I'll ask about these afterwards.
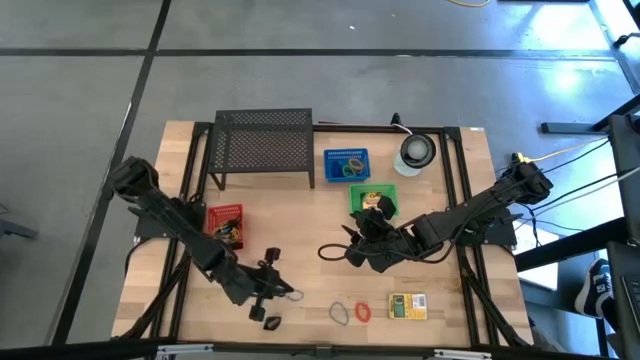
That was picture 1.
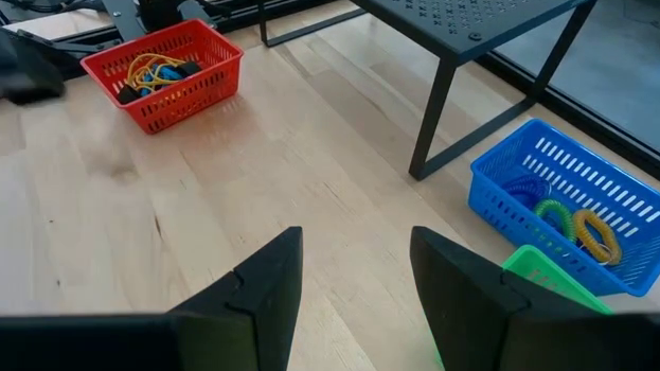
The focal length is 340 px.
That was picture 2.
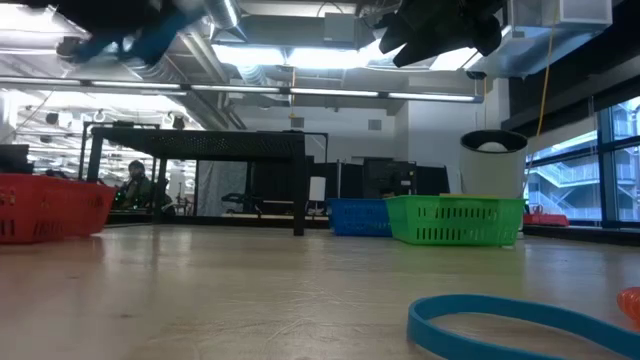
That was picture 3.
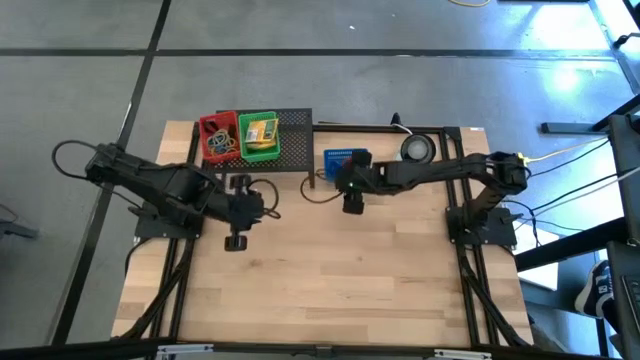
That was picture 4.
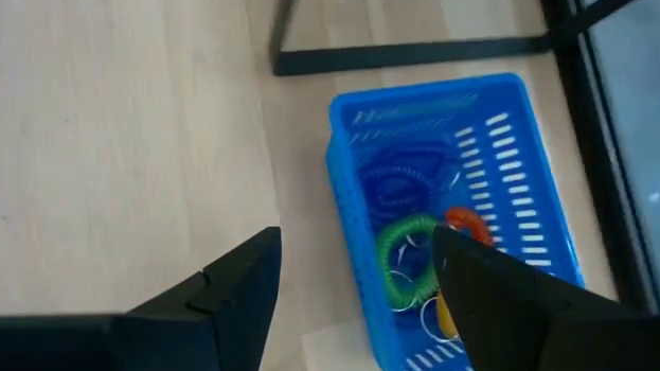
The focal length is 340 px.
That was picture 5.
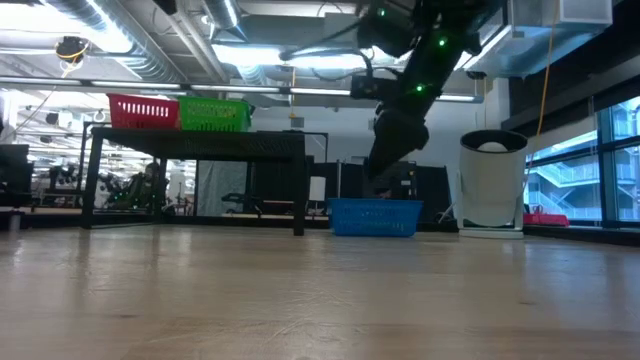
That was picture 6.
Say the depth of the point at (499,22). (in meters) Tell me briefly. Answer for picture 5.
0.264 metres.
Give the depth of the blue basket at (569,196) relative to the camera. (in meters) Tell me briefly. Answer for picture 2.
Close to 0.354 metres.
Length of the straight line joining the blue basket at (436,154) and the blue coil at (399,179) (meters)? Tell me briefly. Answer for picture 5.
Around 0.034 metres.
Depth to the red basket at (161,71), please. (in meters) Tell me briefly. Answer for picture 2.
I'd say 0.414 metres.
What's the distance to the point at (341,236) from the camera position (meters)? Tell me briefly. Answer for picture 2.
That's 0.329 metres.
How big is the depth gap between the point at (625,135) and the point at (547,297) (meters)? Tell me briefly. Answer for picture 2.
The point at (625,135) sits 0.339 metres further back.
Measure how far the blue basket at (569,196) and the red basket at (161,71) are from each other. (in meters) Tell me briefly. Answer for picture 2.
Roughly 0.480 metres.
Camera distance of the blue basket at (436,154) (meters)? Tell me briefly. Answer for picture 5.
0.215 metres from the camera.
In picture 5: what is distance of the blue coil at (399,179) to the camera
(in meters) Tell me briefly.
That's 0.201 metres.
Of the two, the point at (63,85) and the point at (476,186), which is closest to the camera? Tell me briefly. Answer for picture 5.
The point at (63,85) is closer to the camera.
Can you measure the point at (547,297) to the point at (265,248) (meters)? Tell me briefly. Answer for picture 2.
0.061 metres
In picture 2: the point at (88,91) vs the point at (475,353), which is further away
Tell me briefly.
The point at (88,91), by depth.
